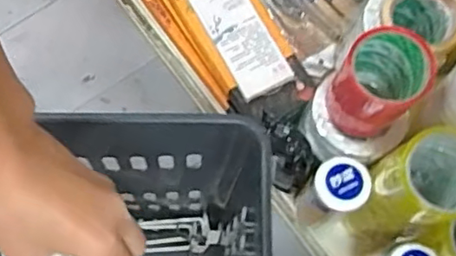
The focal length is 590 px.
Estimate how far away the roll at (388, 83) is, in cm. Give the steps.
Edge pixels: (421, 37), (334, 128)
Physical span ≈ 14.2 cm
Apparent span = √((421 − 334)² + (128 − 37)²) = 126 px
Distance = focal length × physical span ÷ apparent span = 590 × 14.2 ÷ 126 = 66.5 cm
